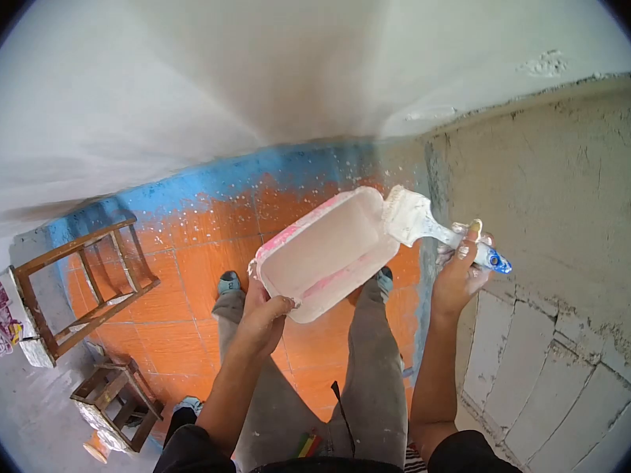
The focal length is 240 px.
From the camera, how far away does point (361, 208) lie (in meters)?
0.365

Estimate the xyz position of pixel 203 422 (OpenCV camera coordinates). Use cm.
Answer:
(-17.2, 28.2, 25.9)

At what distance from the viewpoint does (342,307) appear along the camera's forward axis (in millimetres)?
1069

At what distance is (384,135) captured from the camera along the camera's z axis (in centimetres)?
79.6

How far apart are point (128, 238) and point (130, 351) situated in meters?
0.701

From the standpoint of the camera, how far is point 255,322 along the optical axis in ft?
0.865

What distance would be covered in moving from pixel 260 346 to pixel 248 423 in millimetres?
311

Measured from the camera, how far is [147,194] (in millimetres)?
881

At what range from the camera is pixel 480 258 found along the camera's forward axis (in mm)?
225

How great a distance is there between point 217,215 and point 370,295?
2.345 ft

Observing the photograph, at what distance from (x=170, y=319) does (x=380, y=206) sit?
1151 mm

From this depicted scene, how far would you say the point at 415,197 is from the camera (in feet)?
0.929

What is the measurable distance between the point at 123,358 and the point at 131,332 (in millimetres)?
286

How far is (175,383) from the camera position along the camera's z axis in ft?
3.531

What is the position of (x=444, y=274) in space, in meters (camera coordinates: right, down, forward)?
(0.148, 0.043, 0.248)

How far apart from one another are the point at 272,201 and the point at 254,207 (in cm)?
7.7

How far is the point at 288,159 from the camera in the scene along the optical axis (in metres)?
0.930

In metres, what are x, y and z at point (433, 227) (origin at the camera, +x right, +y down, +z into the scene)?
(0.140, -0.011, 0.266)
